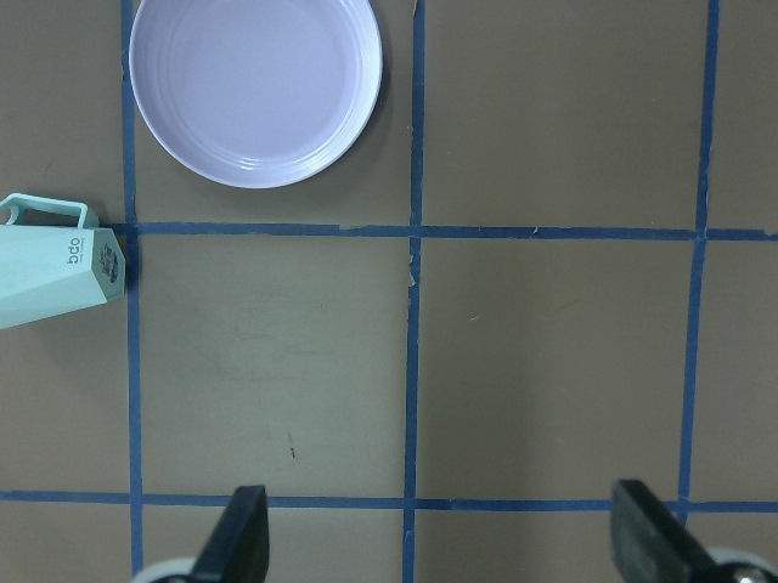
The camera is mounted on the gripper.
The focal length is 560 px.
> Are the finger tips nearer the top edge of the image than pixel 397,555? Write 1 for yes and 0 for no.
1
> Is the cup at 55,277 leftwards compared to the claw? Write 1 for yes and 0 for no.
1
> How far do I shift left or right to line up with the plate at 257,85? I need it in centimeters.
12.7 centimeters left
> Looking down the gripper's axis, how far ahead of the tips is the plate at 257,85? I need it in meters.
0.328 meters
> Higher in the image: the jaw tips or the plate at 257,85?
the plate at 257,85
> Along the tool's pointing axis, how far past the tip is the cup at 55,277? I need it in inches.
10.3 inches
